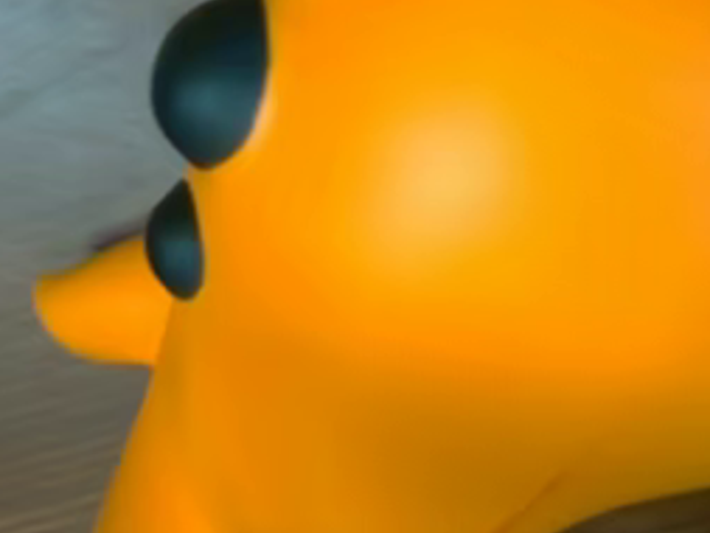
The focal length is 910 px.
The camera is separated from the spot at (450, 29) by 61mm.
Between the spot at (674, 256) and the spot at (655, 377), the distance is 9mm.
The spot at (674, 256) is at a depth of 61mm.
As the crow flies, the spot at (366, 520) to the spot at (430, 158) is 30mm.
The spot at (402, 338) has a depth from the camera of 64mm.
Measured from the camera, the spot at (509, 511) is 74mm away.
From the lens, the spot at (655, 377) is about 64mm away.
